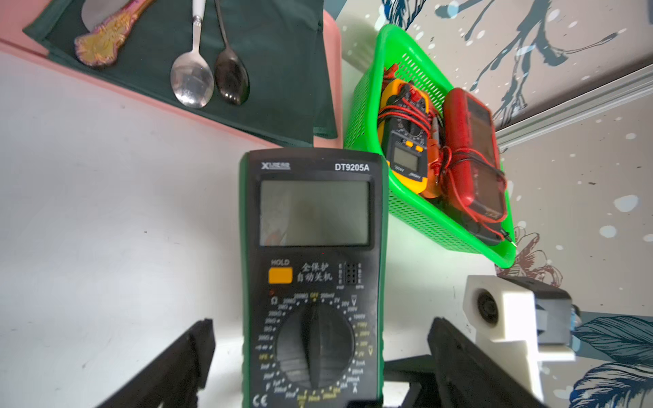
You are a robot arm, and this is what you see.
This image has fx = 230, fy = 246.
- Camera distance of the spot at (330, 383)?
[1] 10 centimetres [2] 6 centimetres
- 1
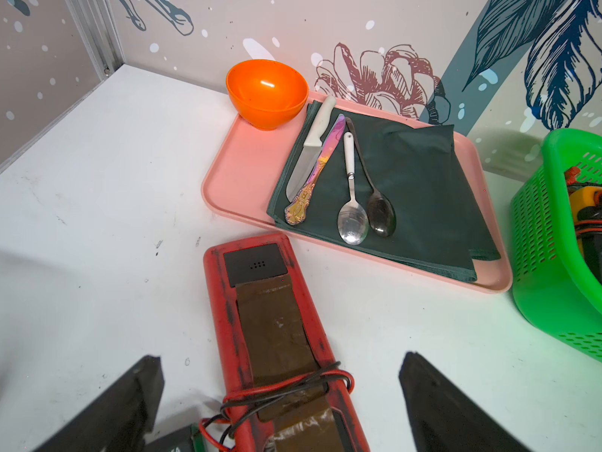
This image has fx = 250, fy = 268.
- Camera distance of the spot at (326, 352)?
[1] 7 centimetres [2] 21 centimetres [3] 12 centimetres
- 2
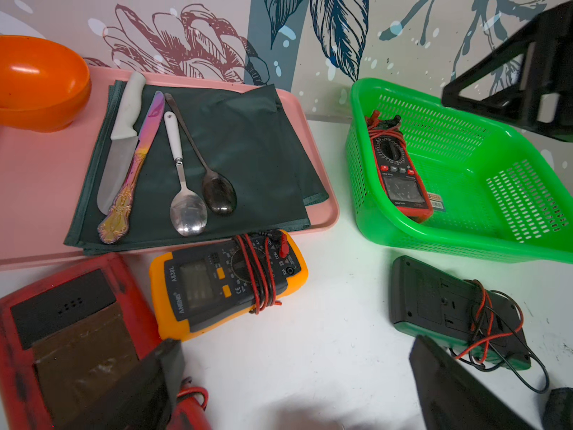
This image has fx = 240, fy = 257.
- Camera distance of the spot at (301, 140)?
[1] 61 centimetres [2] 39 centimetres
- 2
